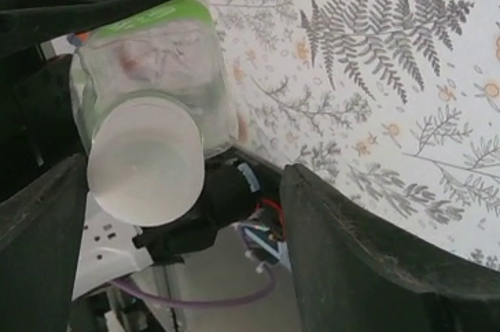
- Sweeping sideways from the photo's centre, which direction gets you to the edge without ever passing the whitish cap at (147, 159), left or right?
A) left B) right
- B
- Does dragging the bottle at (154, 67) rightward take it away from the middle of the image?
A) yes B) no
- B
